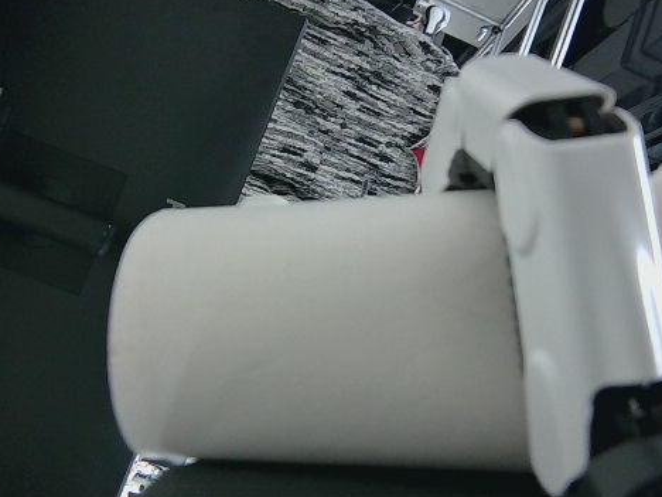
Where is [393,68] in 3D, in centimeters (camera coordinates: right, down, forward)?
(14.2, -40.6, 147.6)

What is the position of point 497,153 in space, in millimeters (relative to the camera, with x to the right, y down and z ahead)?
(25, -14, 98)

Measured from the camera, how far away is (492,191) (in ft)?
0.363

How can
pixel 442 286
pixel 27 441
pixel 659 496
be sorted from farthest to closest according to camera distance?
1. pixel 27 441
2. pixel 442 286
3. pixel 659 496

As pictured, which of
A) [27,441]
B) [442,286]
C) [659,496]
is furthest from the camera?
[27,441]

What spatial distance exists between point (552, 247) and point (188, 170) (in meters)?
0.573

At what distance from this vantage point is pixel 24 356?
61.9 cm

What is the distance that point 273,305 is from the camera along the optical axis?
10.9cm

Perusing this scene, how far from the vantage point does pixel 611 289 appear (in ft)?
0.274

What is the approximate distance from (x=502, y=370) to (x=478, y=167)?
36 mm

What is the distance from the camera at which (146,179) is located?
623mm

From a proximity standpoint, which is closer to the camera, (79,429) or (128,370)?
(128,370)

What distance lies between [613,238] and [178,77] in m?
0.609

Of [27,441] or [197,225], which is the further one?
[27,441]

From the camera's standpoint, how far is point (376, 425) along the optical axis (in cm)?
10.6

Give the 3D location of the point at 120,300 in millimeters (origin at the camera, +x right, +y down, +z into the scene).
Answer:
(-38, 10, 122)

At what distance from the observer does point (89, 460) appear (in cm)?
61.8

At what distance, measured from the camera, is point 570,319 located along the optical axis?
86 millimetres

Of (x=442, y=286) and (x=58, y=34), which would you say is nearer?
(x=442, y=286)

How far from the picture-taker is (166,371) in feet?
0.375

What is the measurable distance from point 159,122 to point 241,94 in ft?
0.271

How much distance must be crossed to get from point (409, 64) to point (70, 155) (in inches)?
40.00

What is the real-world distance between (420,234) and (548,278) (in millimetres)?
26
